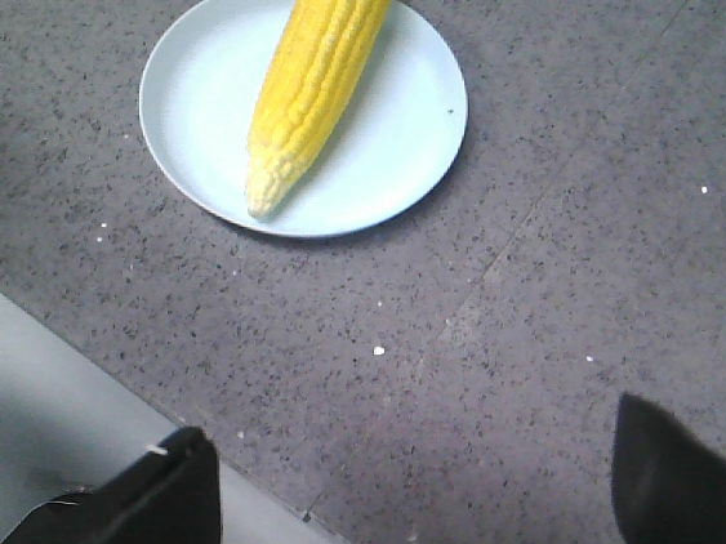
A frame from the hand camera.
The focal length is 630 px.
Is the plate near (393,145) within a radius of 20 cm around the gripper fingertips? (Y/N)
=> N
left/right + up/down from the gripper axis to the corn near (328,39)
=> left by 4.8 cm; up by 7.9 cm
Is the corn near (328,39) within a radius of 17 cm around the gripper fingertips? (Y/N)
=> N
